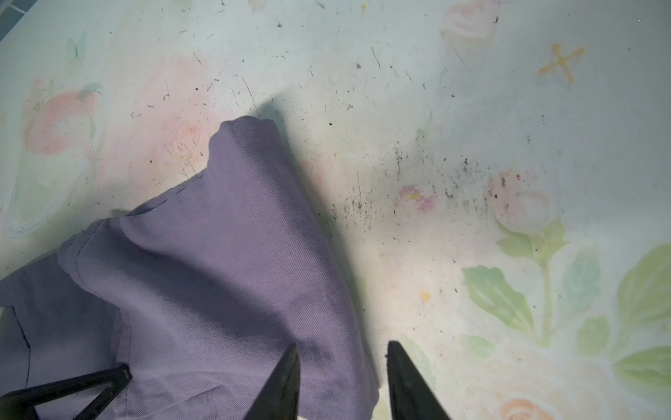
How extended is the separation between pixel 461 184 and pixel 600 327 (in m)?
0.120

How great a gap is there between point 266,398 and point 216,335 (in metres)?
0.145

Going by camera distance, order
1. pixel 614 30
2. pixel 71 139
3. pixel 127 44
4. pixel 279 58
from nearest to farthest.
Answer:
pixel 614 30 → pixel 279 58 → pixel 127 44 → pixel 71 139

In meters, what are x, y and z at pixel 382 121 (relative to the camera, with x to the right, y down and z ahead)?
(0.037, -0.072, 0.194)

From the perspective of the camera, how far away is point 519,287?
0.164 m

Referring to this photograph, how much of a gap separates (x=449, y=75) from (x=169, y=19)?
311mm

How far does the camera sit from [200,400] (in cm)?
22.2

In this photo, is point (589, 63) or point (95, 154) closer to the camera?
point (589, 63)

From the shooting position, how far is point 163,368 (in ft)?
0.704

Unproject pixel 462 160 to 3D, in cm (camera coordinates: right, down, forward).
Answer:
(9.3, -3.8, 17.6)

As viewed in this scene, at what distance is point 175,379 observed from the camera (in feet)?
0.728

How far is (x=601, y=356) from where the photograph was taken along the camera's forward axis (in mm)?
150

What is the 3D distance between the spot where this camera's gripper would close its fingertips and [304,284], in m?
0.083

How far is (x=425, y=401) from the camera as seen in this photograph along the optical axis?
2.55 inches

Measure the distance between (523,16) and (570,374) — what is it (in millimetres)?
231

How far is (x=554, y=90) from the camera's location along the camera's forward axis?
0.525ft

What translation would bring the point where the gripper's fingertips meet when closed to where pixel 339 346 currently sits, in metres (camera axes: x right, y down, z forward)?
(0.001, 0.035, 0.071)

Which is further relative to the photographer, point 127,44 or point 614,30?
point 127,44

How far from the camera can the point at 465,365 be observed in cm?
17.3

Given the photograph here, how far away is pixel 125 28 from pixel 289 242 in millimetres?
346

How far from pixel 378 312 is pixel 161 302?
0.604 ft

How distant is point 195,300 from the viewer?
19.9 cm

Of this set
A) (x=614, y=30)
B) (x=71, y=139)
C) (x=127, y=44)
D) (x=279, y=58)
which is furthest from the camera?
(x=71, y=139)

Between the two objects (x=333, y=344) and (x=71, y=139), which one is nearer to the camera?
(x=333, y=344)

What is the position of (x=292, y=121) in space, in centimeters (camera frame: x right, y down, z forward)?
(-4.2, -8.2, 21.8)

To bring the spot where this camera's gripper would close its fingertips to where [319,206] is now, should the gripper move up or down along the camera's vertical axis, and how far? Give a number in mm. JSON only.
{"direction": "up", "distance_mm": 58}

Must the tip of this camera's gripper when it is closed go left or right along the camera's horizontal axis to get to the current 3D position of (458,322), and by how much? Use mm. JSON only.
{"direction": "right", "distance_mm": 89}
